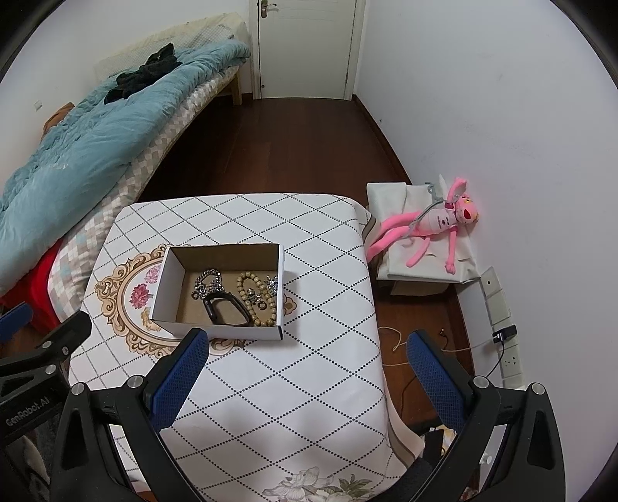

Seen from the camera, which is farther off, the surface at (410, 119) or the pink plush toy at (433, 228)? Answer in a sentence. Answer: Of the surface at (410, 119) and the pink plush toy at (433, 228), the camera is farther from the surface at (410, 119).
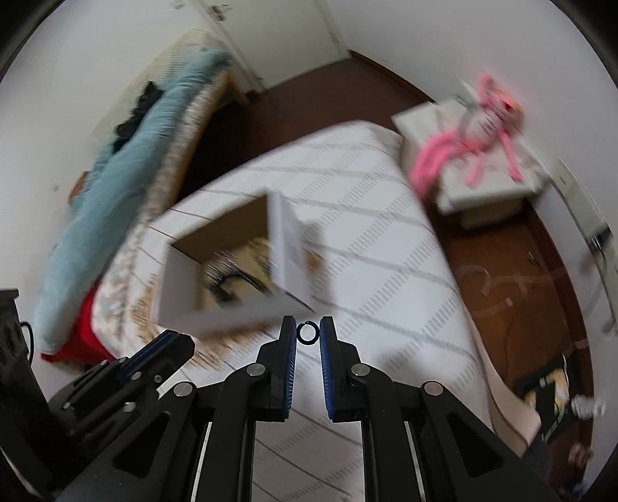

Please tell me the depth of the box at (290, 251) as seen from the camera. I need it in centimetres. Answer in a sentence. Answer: Relative to the camera, the box at (290, 251) sits at a depth of 22.6 centimeters.
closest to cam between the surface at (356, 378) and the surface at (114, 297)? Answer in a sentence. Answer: In this photo, of the surface at (356, 378) and the surface at (114, 297), the one closer to the camera is the surface at (356, 378).
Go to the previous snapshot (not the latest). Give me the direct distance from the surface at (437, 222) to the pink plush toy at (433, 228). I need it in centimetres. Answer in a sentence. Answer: The actual distance between the surface at (437, 222) and the pink plush toy at (433, 228) is close to 2.4 centimeters.
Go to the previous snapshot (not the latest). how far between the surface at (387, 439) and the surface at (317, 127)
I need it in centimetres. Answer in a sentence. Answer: Between the surface at (387, 439) and the surface at (317, 127), the distance is 173.3 centimeters.
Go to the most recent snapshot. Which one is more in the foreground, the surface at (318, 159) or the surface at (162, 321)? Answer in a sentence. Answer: Of the surface at (318, 159) and the surface at (162, 321), the one in front from the camera's view is the surface at (162, 321).
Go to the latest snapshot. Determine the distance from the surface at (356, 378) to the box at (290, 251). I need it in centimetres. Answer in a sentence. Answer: A straight line from the surface at (356, 378) to the box at (290, 251) would be 16.4 centimeters long.
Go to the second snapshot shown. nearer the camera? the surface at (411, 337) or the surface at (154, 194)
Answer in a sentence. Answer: In the comparison between the surface at (411, 337) and the surface at (154, 194), the closer to the camera is the surface at (411, 337).
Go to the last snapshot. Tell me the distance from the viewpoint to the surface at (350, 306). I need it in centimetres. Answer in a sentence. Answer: The surface at (350, 306) sits 22.6 centimeters from the camera.
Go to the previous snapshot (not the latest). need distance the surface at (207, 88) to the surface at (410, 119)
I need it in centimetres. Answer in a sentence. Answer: The estimated distance from the surface at (410, 119) to the surface at (207, 88) is 108.2 centimeters.
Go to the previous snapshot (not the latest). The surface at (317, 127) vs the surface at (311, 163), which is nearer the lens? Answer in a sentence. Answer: Comparing the surface at (317, 127) and the surface at (311, 163), the smaller distance from the camera belongs to the surface at (311, 163).
